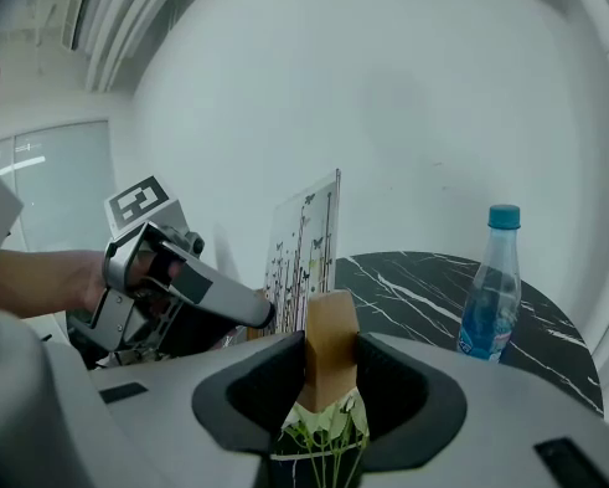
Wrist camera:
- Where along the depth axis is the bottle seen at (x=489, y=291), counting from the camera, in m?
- I'd say 0.133 m.
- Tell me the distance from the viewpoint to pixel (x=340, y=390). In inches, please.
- 4.0 in or so.
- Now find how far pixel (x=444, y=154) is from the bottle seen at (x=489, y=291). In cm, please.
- My estimate is 49.5 cm.
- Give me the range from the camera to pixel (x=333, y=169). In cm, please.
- Depth: 64.7 cm.
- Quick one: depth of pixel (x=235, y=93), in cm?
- Somewhere near 76.7 cm.
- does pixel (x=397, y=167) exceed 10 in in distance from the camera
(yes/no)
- Yes
